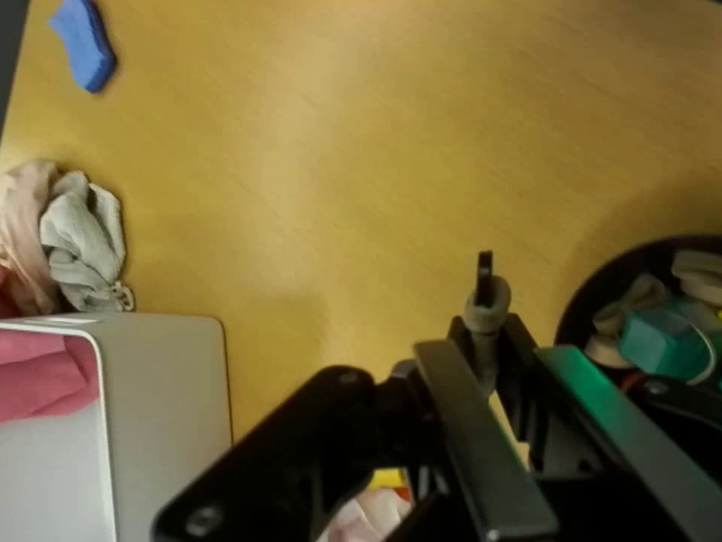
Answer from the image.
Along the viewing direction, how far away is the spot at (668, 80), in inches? Approximately 14.9 in.
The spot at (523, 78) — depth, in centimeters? 43.5 cm, roughly.
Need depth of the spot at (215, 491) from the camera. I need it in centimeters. It's about 8.6 cm away.
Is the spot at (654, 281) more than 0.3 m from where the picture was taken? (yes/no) yes
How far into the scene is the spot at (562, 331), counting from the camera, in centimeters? About 39.4 cm from the camera.
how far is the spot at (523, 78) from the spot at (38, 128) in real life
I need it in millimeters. Straight line: 745 mm.
